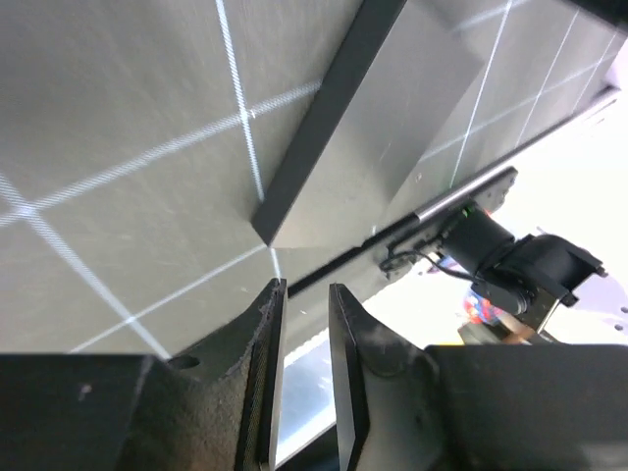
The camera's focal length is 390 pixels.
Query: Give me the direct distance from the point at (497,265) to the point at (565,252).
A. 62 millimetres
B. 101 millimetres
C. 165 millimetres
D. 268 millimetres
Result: A.
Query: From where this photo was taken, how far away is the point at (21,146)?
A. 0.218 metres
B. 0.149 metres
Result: B.
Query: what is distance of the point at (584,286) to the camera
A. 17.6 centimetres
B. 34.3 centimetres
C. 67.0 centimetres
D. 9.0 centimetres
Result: B.
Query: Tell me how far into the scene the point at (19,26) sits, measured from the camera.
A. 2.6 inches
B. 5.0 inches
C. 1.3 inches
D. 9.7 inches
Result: B.
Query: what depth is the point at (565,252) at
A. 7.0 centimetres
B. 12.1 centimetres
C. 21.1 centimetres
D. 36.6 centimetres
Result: D.
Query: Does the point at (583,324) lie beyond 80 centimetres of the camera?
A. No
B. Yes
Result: A.
